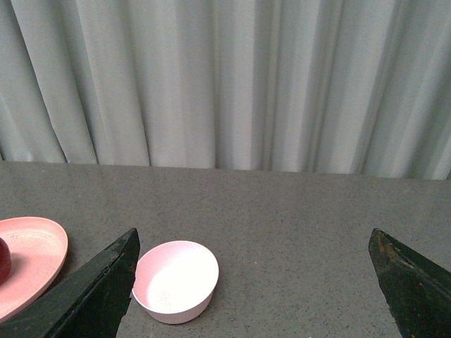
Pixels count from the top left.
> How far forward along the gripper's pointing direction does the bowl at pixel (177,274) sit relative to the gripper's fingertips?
around 22.5 cm
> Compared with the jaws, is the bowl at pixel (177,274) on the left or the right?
left
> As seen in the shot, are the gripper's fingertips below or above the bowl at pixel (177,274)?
above
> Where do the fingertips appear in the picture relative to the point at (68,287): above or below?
above
